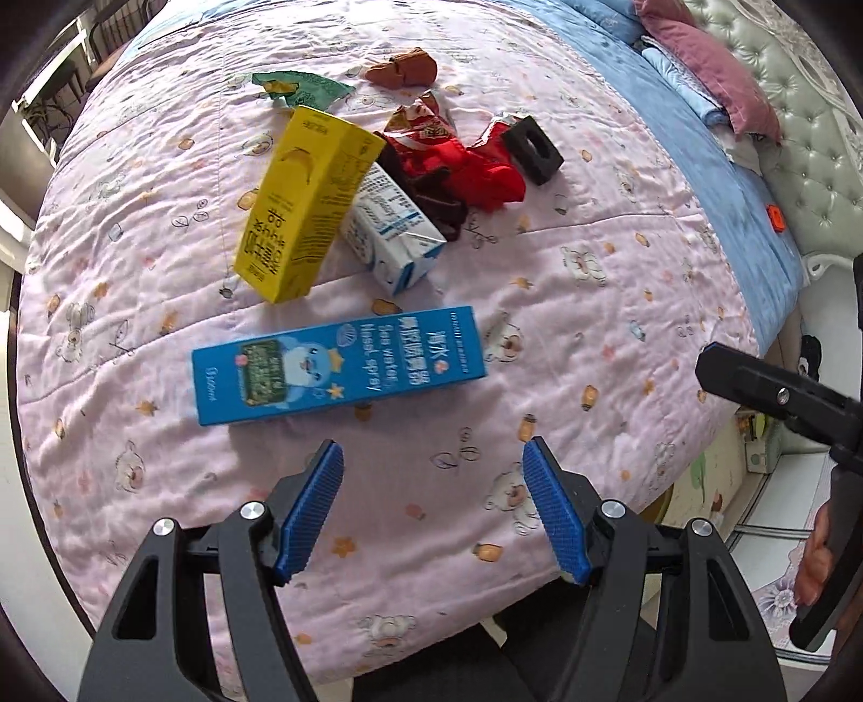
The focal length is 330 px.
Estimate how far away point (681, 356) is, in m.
0.309
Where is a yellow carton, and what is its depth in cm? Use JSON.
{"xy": [302, 206], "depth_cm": 16.1}
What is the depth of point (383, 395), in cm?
18.2
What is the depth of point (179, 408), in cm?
18.5
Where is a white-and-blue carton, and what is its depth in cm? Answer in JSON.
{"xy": [394, 233], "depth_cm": 19.6}
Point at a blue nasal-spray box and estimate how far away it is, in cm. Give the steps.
Position in the image: (340, 365)
Edge pixels: (330, 324), (344, 404)
Size in pixels = √((344 − 330)² + (404 − 324)²) = 81 px
Real size ≈ 4.5 cm
Distance = focal length × real size ÷ size in pixels = 330 × 4.5 ÷ 81 = 18.3 cm
